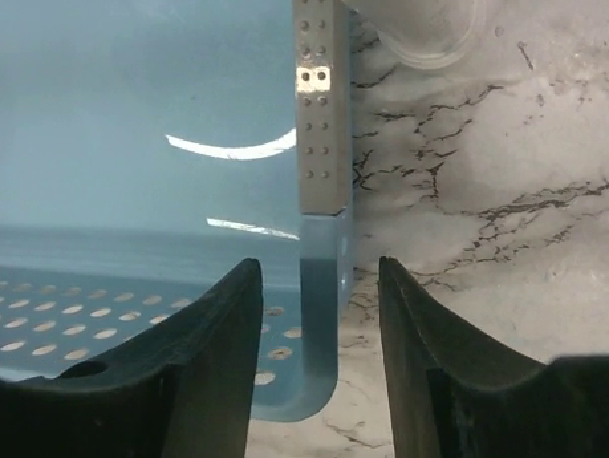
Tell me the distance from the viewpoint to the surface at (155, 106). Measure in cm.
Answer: around 24.2 cm
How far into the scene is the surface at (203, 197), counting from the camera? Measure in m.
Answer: around 0.246 m
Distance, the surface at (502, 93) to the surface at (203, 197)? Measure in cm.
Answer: around 13.9 cm
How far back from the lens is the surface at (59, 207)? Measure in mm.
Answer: around 276 mm
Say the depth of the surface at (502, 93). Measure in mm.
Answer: around 194 mm
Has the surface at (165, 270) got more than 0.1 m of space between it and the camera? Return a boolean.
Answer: true
